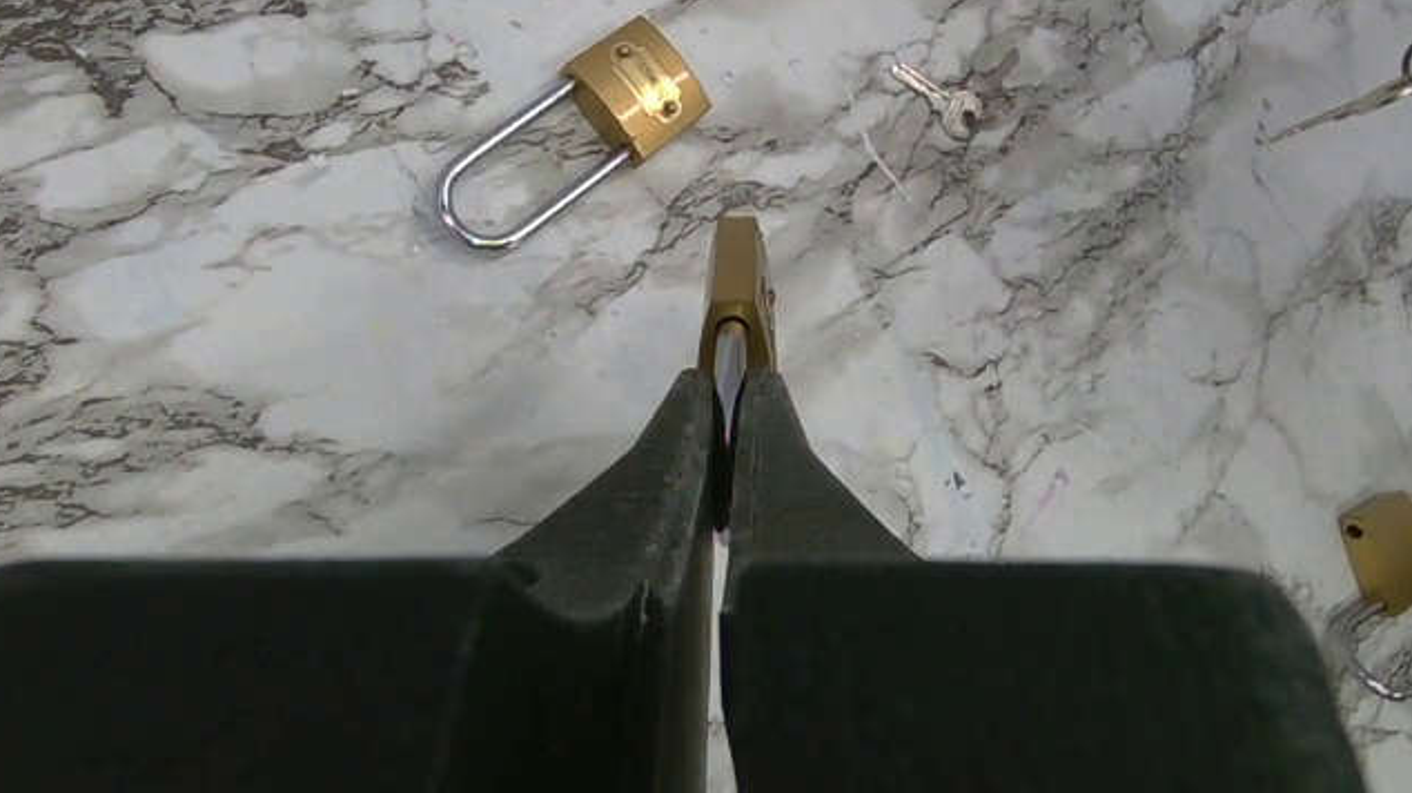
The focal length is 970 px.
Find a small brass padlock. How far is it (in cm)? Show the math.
Position in the image: (629, 81)
Edge pixels: (537, 101), (594, 186)
Apparent size = √((594 − 537)² + (186 − 101)²) = 102 px
Actual size ≈ 2.4 cm
Depth = focal length × actual size / apparent size = 970 × 2.4 / 102 = 22.8 cm
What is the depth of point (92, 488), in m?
0.176
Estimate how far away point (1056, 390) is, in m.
0.297
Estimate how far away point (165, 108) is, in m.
0.196
